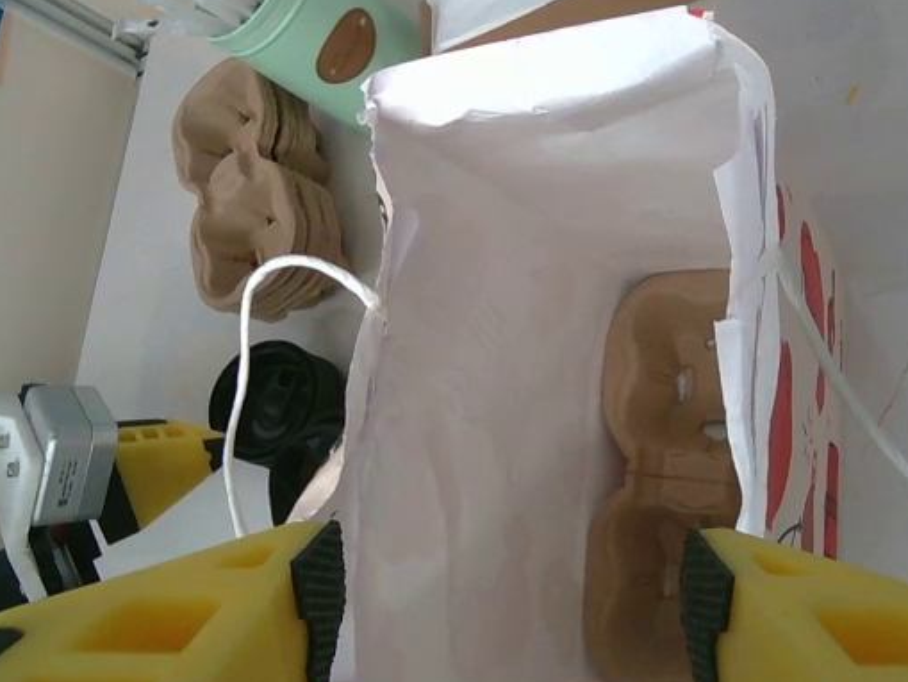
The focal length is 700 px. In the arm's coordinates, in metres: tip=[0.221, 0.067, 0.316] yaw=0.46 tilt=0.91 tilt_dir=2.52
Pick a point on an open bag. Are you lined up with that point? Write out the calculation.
Open bag: at (525, 415)
Where the gripper would land, going straight down: (831, 534)
Gap right in the image ≈ -0.110 m
Gap up in the image ≈ 0.052 m
Image right, in the arm's axes = (cos(yaw), sin(yaw)) = (cos(0.46), sin(0.46)) = (0.896, 0.444)
Image up, in the arm's axes = (-sin(yaw), cos(yaw)) = (-0.444, 0.896)
Move = gap right × image right + gap up × image up = -0.110 × (0.896, 0.444) + 0.052 × (-0.444, 0.896) = (-0.122, -0.002) m
Target = tip + move = (0.221, 0.067) + (-0.122, -0.002) = (0.099, 0.065) m
Length of the move = √((-0.122)² + (-0.002)²) = 0.122 m
Lined up (within 0.02 m)? 0.122 ≥ 0.02, so no
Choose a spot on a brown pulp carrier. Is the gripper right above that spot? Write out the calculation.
Brown pulp carrier: at (676, 468)
Where the gripper would land, going straight down: (831, 534)
Gap right in the image ≈ -0.064 m
Gap up in the image ≈ 0.032 m
Image right, in the arm's axes = (cos(yaw), sin(yaw)) = (cos(0.46), sin(0.46)) = (0.896, 0.444)
Image up, in the arm's axes = (-sin(yaw), cos(yaw)) = (-0.444, 0.896)
Move = gap right × image right + gap up × image up = -0.064 × (0.896, 0.444) + 0.032 × (-0.444, 0.896) = (-0.072, 0.000) m
Target = tip + move = (0.221, 0.067) + (-0.072, 0.000) = (0.149, 0.067) m
Length of the move = √((-0.072)² + 0.000²) = 0.072 m
Lined up (within 0.02 m)? 0.072 ≥ 0.02, so no
